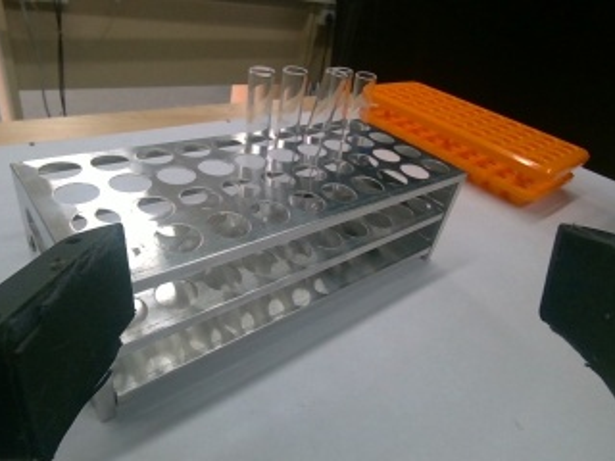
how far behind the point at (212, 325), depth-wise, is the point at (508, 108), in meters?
Roughly 1.014 m.

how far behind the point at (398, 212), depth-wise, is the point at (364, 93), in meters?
Roughly 0.041 m.

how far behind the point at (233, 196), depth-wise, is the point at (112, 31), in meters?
Roughly 1.168 m.

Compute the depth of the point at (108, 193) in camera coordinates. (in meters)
Roughly 0.181 m.

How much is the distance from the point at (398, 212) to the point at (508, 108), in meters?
Roughly 1.124 m.

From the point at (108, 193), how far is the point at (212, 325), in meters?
Roughly 0.076 m.

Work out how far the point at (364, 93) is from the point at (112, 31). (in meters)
Roughly 1.390 m.

